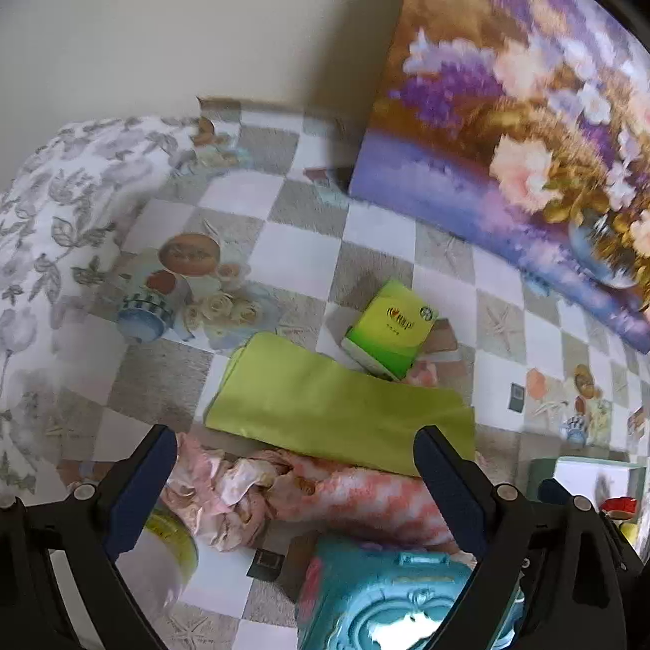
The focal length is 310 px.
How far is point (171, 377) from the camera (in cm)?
20.0
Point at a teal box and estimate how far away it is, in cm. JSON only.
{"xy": [394, 595], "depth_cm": 9.3}
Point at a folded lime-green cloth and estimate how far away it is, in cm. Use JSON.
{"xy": [335, 405], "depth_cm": 20.2}
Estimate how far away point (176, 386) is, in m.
0.199
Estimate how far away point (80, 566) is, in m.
0.039
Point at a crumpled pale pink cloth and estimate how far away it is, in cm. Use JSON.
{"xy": [229, 489], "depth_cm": 15.5}
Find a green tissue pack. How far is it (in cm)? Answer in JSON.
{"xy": [389, 330], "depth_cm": 19.9}
